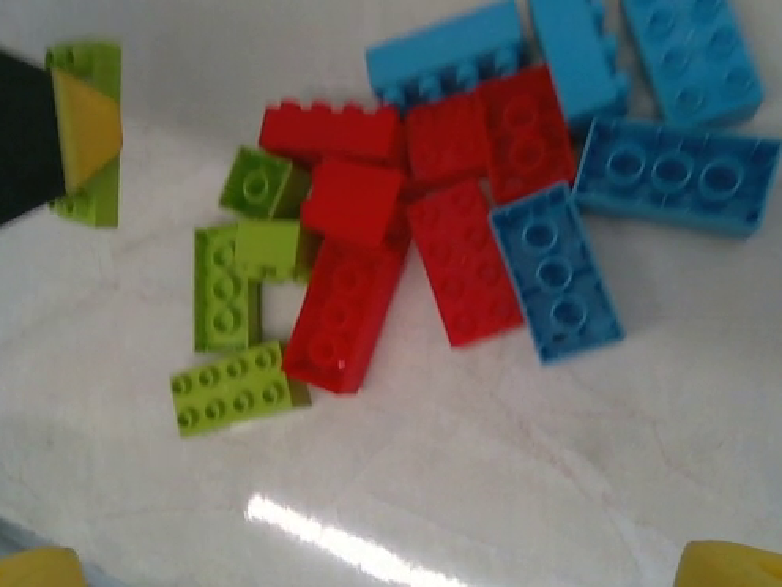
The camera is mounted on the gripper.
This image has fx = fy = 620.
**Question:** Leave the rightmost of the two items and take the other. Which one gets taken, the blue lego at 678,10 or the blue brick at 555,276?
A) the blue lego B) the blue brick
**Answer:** B

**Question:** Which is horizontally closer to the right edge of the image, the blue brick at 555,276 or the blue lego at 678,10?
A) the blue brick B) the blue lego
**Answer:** B

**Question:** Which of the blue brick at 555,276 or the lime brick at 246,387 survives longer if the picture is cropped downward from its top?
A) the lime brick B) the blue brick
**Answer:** A

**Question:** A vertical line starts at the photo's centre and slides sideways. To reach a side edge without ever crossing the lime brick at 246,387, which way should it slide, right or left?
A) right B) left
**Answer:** A

